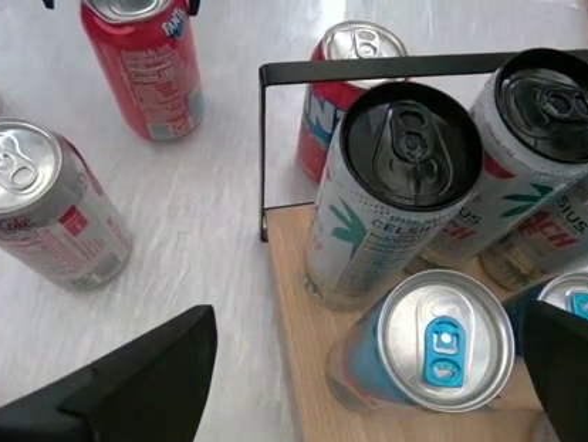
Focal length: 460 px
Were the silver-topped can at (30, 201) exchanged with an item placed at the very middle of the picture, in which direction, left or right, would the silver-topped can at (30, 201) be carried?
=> Right.
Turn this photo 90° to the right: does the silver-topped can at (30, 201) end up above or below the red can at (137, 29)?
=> Above.
